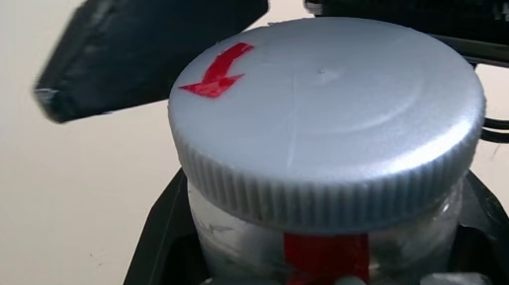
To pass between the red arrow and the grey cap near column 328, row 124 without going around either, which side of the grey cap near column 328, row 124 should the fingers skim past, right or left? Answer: Left.
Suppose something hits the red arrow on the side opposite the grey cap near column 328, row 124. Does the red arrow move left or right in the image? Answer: Right.
